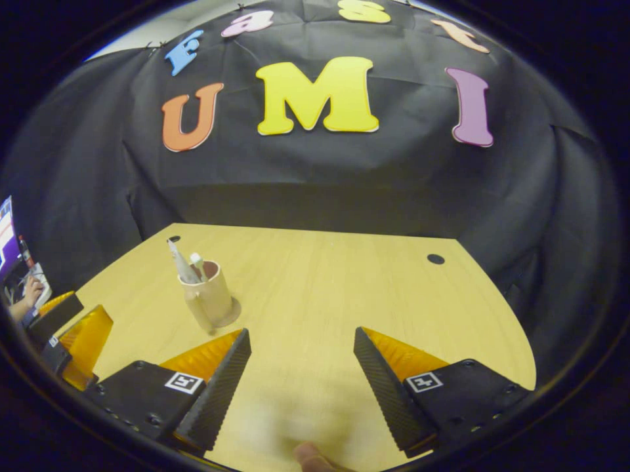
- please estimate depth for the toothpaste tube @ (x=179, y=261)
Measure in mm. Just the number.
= 260
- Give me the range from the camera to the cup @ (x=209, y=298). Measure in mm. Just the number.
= 293
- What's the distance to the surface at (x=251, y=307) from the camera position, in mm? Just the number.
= 366
